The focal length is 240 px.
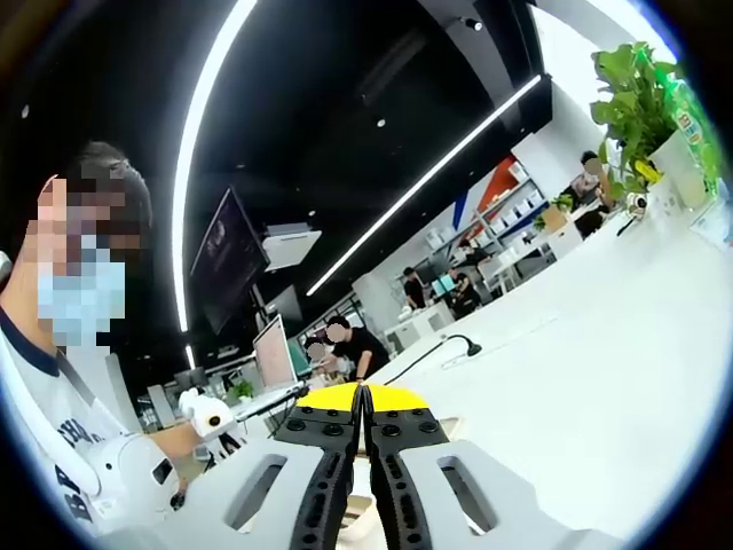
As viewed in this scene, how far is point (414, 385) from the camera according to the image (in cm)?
53.7

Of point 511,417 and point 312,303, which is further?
point 312,303

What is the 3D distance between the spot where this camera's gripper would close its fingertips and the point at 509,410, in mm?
204

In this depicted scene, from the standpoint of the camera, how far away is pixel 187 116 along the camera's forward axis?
1026 mm

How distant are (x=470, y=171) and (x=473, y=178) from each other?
306 millimetres

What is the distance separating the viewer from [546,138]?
3256 millimetres

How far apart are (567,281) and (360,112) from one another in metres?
2.680

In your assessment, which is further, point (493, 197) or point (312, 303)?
point (312, 303)

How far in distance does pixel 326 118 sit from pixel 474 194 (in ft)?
12.040

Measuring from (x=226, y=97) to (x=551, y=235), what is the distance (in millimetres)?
3478

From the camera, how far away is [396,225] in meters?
5.030

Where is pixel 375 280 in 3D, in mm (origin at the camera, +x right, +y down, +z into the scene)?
(265, 128, 5532)

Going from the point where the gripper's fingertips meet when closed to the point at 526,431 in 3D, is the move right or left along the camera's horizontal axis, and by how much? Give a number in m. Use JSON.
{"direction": "right", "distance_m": 0.145}

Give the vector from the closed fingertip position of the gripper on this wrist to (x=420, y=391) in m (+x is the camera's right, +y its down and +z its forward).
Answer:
(0.112, 0.196, 0.339)

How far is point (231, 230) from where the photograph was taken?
772mm

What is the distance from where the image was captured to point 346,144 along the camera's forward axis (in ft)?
8.827

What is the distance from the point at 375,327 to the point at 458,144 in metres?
4.042

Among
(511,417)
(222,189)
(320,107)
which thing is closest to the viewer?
(511,417)

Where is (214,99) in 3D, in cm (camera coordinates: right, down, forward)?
(-129.2, -152.5, 137.7)

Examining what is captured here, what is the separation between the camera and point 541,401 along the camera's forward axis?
0.593ft

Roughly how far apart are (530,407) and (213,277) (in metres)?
1.095

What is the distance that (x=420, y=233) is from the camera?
526.9 centimetres

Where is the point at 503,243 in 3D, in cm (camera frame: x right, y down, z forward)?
(284.1, -63.1, 430.3)

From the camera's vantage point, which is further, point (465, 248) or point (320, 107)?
point (465, 248)

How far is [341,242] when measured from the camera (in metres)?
4.670

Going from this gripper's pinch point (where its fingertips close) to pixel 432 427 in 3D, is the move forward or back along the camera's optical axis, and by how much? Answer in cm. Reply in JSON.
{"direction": "back", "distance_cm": 6.2}

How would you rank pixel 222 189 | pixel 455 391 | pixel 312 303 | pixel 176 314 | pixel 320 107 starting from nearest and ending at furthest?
pixel 455 391 < pixel 320 107 < pixel 222 189 < pixel 176 314 < pixel 312 303
